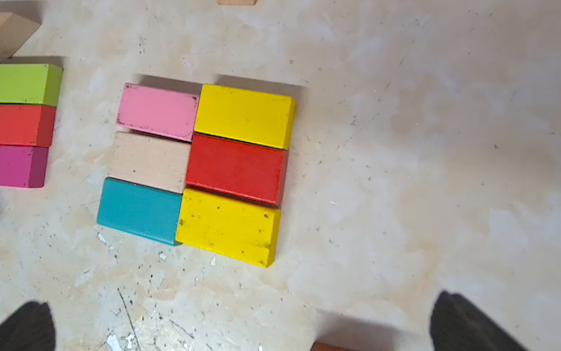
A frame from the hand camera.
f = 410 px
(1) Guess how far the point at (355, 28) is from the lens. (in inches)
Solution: Somewhere near 10.0 inches.
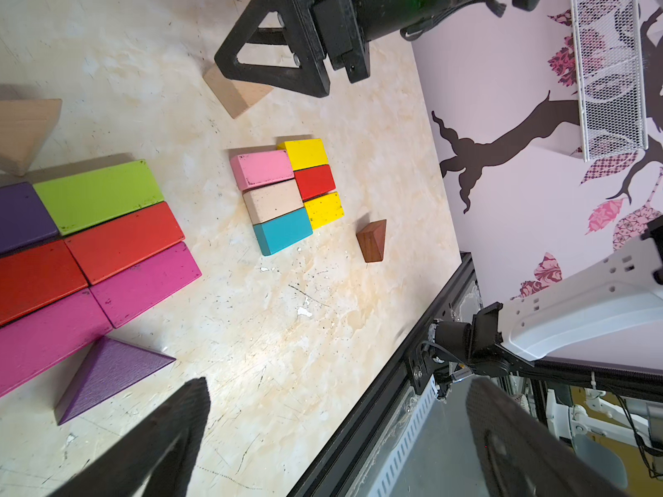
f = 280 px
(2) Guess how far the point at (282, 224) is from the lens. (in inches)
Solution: Somewhere near 10.9 inches.
